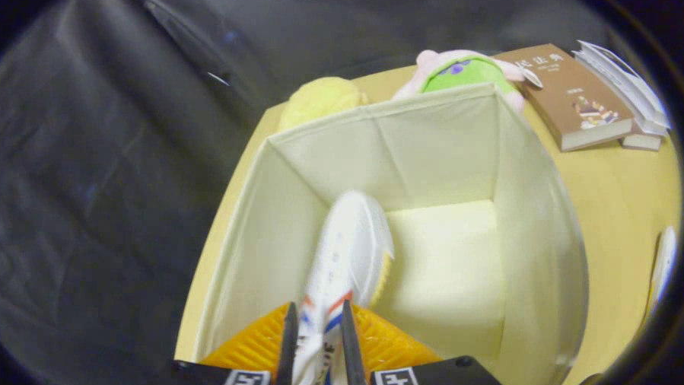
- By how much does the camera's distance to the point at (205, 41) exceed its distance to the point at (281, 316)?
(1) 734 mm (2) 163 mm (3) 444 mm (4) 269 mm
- (3) 444 mm
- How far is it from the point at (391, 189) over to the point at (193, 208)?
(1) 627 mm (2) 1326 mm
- (1) 627 mm
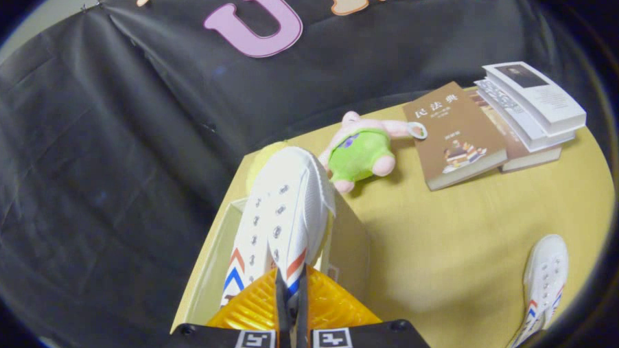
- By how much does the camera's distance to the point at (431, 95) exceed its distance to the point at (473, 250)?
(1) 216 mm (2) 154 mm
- (1) 216 mm
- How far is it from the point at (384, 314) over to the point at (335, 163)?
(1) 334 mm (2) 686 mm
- (1) 334 mm
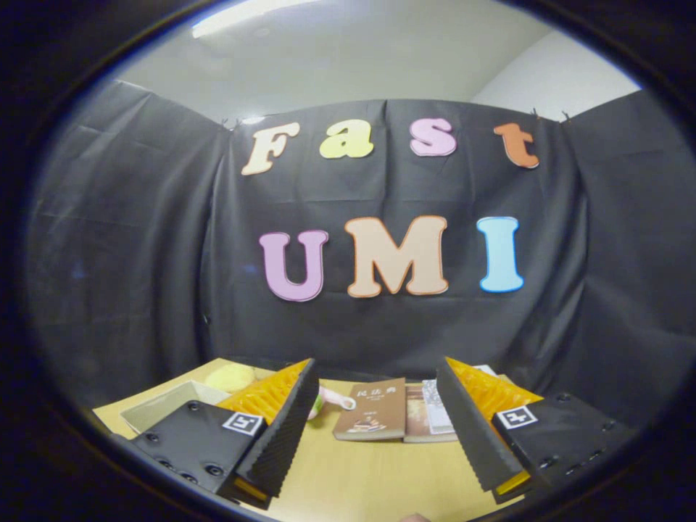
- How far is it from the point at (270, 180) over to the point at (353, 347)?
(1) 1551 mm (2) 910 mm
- (2) 910 mm
